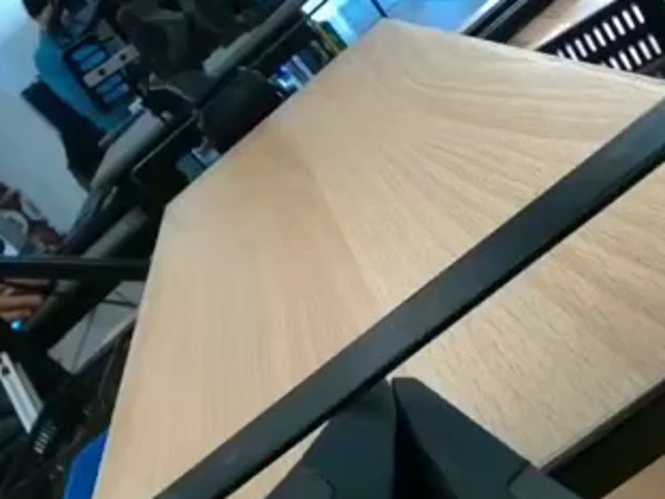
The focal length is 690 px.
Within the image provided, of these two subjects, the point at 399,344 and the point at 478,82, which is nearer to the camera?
the point at 399,344

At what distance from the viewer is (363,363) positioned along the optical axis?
10.1cm

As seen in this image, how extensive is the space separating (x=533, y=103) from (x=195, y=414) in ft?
0.471

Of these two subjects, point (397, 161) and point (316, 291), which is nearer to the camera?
point (316, 291)

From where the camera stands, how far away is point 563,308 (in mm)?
136

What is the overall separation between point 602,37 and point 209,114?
0.381 metres

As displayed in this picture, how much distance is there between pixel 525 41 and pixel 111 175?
655mm

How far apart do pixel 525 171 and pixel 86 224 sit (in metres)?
1.096

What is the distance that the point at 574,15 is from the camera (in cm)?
66.1

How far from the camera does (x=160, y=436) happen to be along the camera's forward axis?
200 mm

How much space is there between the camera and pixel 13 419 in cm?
86.0

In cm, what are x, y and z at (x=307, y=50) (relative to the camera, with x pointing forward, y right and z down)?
(113.9, -4.0, -32.2)

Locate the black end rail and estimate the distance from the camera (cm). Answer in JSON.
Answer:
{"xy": [580, 201], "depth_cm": 9.7}

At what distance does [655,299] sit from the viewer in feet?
0.401

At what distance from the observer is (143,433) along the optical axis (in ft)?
0.672

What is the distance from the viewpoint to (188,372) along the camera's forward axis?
22.5 cm

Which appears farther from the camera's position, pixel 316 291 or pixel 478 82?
pixel 478 82

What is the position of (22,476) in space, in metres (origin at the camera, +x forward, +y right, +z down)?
(0.694, -0.318, 0.233)
